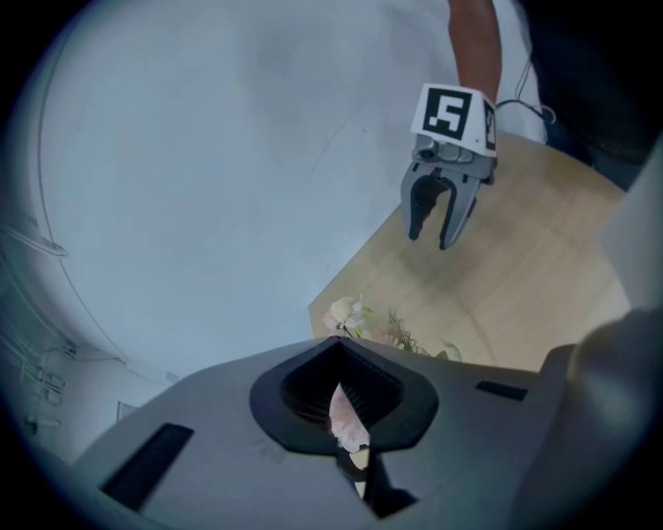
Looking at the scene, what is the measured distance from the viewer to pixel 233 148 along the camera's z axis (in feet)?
0.919

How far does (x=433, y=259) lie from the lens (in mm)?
302

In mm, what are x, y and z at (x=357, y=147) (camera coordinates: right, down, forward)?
(63, -303, 364)

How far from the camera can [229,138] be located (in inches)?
10.28

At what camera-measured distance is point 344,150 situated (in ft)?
1.184

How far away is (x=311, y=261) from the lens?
1.829ft

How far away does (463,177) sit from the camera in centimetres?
14.0

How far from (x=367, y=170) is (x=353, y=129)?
4.67 inches

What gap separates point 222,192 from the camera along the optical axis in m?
0.334

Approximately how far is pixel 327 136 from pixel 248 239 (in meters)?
0.364

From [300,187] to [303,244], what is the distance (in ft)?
0.596

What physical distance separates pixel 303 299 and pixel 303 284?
10.6cm

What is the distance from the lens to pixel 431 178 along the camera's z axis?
17.7 cm

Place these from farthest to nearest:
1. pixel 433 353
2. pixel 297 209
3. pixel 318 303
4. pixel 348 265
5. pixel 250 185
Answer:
pixel 318 303 > pixel 348 265 > pixel 297 209 > pixel 250 185 > pixel 433 353

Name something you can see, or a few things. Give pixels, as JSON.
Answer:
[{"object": "pink flower", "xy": [346, 420]}]

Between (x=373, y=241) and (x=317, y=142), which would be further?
(x=373, y=241)

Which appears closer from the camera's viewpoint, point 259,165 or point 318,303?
point 259,165

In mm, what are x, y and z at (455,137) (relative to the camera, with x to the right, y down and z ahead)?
(127, -130, 114)
